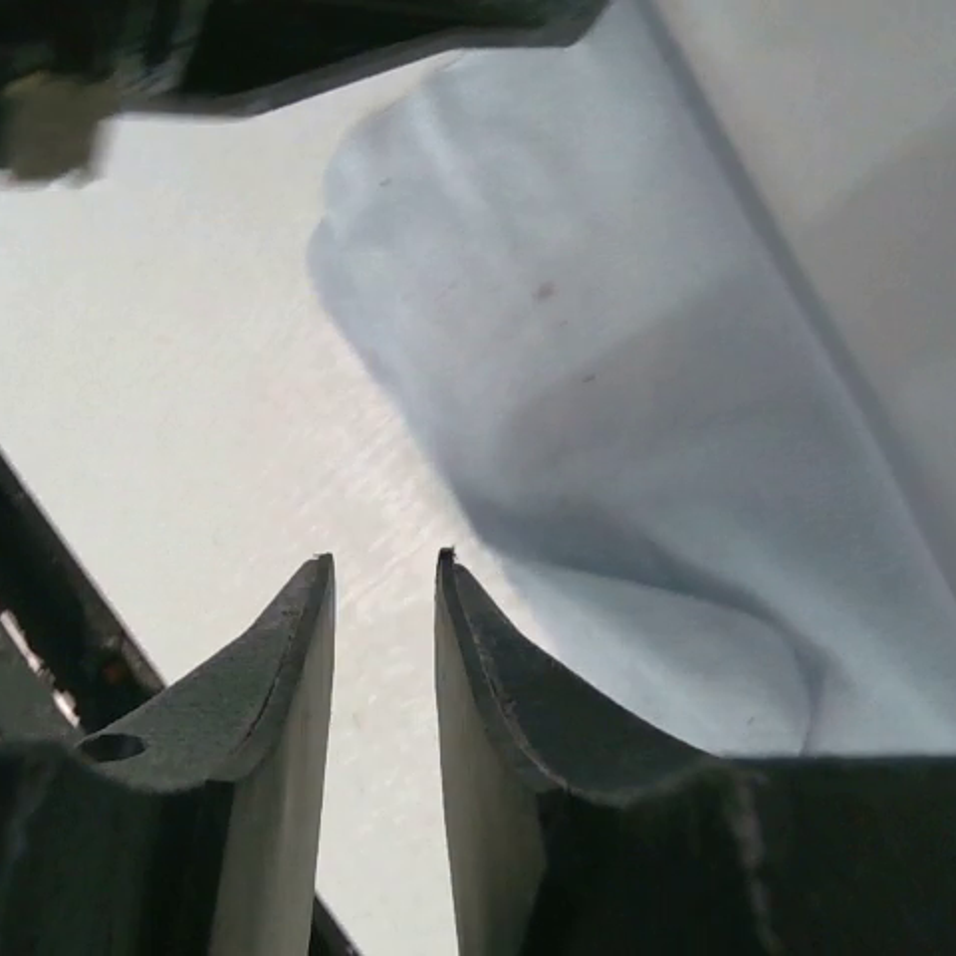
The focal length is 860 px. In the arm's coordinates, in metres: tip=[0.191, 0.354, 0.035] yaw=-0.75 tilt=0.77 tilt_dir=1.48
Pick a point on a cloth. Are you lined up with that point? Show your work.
Cloth: at (562, 299)
Where the gripper would land if lowered vertically: (444, 532)
Gap right in the image ≈ 0.021 m
Gap up in the image ≈ 0.046 m
Image right, in the arm's axes = (cos(yaw), sin(yaw)) = (cos(-0.75), sin(-0.75)) = (0.732, -0.682)
Image up, in the arm's axes = (-sin(yaw), cos(yaw)) = (0.682, 0.732)
Move = gap right × image right + gap up × image up = 0.021 × (0.732, -0.682) + 0.046 × (0.682, 0.732) = (0.047, 0.019) m
New position = tip + move = (0.191, 0.354) + (0.047, 0.019) = (0.238, 0.373) m
Distance to move = √(0.047² + 0.019²) = 0.051 m
Lined up (within 0.02 m)? 0.051 ≥ 0.02, so no
